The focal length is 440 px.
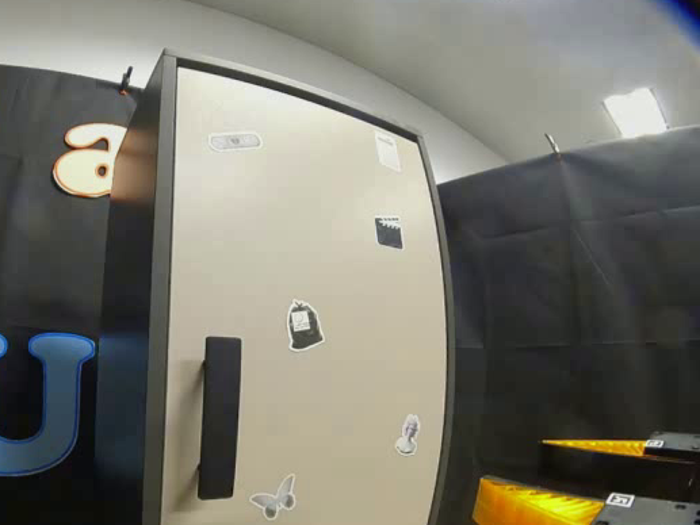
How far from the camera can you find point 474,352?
1332 millimetres

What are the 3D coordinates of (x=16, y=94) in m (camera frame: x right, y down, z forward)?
(-0.664, -0.488, 0.703)

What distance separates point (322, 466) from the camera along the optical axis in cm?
39.3

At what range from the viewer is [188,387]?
1.047ft

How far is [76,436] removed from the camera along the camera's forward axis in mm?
568

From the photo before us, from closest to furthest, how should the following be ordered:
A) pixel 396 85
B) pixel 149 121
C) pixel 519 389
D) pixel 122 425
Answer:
pixel 122 425, pixel 149 121, pixel 519 389, pixel 396 85

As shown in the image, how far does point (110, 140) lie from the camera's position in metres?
0.837

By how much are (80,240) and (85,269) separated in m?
0.071

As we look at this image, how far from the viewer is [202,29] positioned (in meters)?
1.241

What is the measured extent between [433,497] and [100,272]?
27.95 inches

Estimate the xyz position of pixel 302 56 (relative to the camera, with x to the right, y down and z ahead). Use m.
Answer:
(-0.082, -0.897, 1.515)

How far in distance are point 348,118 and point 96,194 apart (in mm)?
542

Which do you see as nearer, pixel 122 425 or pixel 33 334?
pixel 122 425

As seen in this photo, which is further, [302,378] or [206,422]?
[302,378]

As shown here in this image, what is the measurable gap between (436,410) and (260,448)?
0.257 metres

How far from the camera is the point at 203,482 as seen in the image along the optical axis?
28.5 centimetres

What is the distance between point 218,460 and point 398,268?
0.327 meters

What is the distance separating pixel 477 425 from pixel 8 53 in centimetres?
174.1

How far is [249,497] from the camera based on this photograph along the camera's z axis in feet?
1.089

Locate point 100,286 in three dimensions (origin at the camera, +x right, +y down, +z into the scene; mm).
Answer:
(-453, 40, 699)

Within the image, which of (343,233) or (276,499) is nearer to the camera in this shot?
(276,499)

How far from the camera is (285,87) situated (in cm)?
51.7

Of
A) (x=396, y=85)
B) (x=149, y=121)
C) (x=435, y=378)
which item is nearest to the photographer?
(x=149, y=121)
